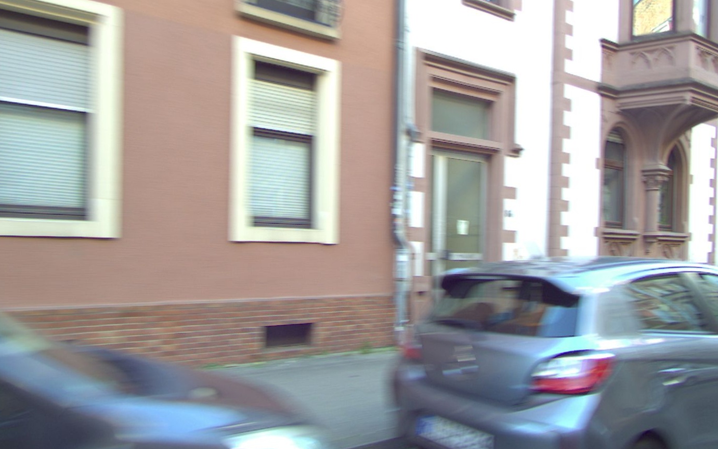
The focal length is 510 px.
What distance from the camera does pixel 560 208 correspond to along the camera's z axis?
9.16 metres

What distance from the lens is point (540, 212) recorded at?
9098 mm

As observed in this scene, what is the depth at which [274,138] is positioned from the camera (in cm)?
653

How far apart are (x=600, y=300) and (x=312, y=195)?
4.26 m

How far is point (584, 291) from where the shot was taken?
285 centimetres

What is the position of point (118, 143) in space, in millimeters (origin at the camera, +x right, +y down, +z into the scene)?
(-2468, -799, 5121)

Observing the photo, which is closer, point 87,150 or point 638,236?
point 87,150

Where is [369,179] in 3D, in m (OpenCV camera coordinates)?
(0.14, -0.57, 6.96)

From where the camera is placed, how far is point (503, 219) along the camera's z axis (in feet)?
28.1

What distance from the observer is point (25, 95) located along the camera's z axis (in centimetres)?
486

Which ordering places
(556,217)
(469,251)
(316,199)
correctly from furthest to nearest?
(556,217)
(469,251)
(316,199)

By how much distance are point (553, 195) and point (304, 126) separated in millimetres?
4729

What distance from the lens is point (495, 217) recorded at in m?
8.46

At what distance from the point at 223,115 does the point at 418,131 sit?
2.92 m

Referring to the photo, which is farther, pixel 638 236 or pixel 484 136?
pixel 638 236

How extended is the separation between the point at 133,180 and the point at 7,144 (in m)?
1.20

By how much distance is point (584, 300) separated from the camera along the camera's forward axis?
283 centimetres

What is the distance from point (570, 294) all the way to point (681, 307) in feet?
3.35

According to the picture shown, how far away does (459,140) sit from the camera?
7998 mm

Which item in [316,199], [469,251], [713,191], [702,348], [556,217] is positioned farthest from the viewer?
[713,191]

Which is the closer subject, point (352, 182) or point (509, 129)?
point (352, 182)

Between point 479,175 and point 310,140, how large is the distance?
10.8 feet

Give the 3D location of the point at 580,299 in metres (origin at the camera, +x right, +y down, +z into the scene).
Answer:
(1.16, 0.39, 2.79)
